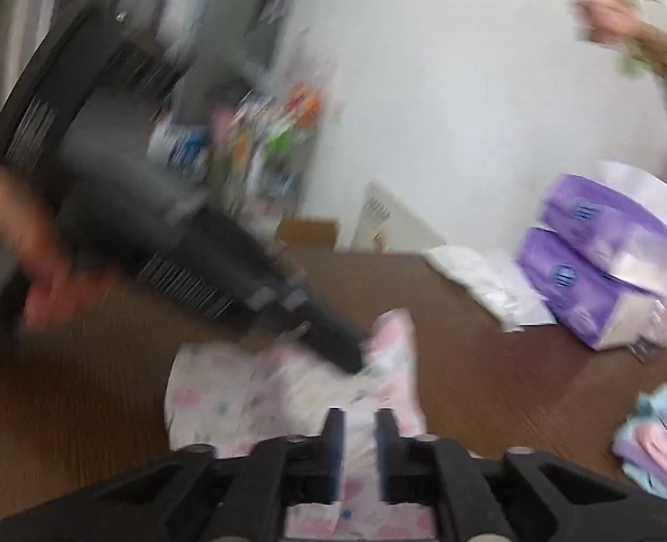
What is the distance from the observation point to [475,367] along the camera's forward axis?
0.313m

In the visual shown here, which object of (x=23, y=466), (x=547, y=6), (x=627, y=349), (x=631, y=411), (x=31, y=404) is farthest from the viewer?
(x=547, y=6)

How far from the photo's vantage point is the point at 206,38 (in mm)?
2273

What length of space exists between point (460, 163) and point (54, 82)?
911mm

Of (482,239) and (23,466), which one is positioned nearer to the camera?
(23,466)

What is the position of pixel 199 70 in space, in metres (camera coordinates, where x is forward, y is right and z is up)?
(2.350, -0.796, 1.192)

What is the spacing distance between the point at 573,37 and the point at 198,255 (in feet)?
2.640

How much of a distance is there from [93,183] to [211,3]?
264.7 cm

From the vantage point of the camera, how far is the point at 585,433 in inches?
10.53

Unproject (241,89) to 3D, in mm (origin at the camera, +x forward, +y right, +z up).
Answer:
(2067, -469, 919)

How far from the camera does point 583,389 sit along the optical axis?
0.316 m

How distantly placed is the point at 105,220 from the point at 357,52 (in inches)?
59.09

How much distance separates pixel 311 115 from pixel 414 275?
1.394m

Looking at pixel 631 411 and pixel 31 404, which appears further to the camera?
pixel 631 411

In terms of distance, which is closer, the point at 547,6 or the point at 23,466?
the point at 23,466

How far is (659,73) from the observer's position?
36.8cm

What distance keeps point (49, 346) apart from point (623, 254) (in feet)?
1.454

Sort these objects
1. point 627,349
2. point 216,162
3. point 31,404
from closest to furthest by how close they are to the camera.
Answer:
point 31,404 < point 627,349 < point 216,162

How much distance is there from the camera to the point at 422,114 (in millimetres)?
1078

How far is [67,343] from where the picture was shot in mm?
236

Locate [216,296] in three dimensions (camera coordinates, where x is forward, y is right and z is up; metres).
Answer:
(0.152, -0.041, -0.008)

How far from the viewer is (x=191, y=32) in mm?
2240

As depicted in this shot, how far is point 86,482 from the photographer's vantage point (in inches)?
6.35
